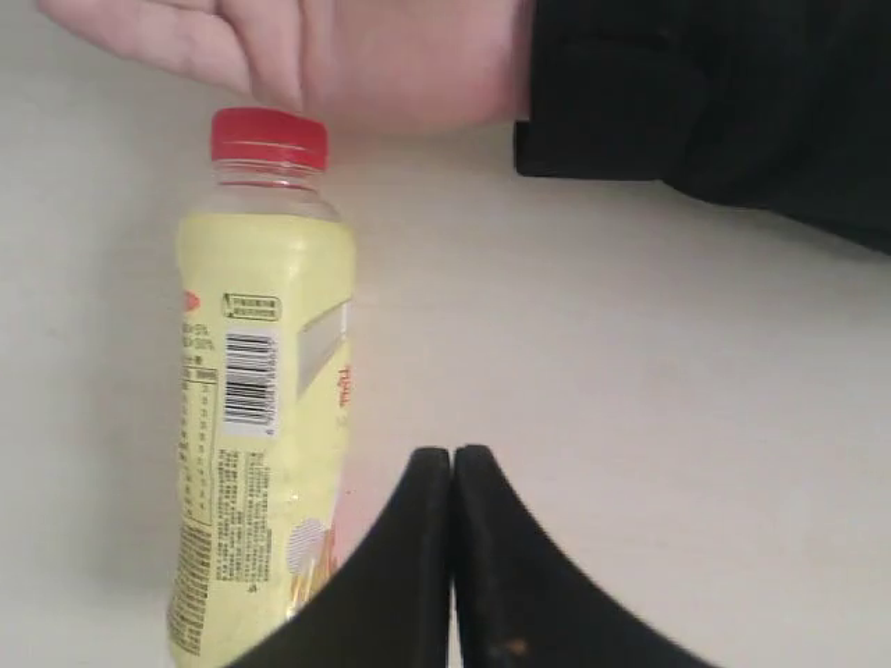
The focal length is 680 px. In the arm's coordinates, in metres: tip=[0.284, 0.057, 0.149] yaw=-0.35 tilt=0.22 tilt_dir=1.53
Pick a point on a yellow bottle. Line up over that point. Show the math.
Yellow bottle: at (267, 253)
Spot straight below the gripper: (467, 332)
Offset right in the picture ≈ -0.066 m
Offset up in the picture ≈ 0.035 m
Picture right, in the arm's axes = (cos(yaw), sin(yaw)) = (cos(-0.35), sin(-0.35)) = (0.939, -0.343)
Picture up, in the arm's axes = (-sin(yaw), cos(yaw)) = (0.343, 0.939)
Move = offset right × picture right + offset up × picture up = -0.066 × (0.939, -0.343) + 0.035 × (0.343, 0.939) = (-0.050, 0.056) m
Target = tip + move = (0.284, 0.057) + (-0.050, 0.056) = (0.234, 0.113) m
Length of the move = √((-0.050)² + 0.056²) = 0.075 m
Lined up to begin with (within 0.02 m)? 0.075 ≥ 0.02, so no
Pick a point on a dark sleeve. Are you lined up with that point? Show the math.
Dark sleeve: at (746, 103)
Spot straight below the gripper: (467, 332)
Offset right in the picture ≈ 0.068 m
Offset up in the picture ≈ 0.078 m
Picture right, in the arm's axes = (cos(yaw), sin(yaw)) = (cos(-0.35), sin(-0.35)) = (0.939, -0.343)
Picture up, in the arm's axes = (-sin(yaw), cos(yaw)) = (0.343, 0.939)
Move = offset right × picture right + offset up × picture up = 0.068 × (0.939, -0.343) + 0.078 × (0.343, 0.939) = (0.091, 0.050) m
Target = tip + move = (0.284, 0.057) + (0.091, 0.050) = (0.375, 0.107) m
Length of the move = √(0.091² + 0.050²) = 0.104 m
Lined up (within 0.02 m)? 0.104 ≥ 0.02, so no
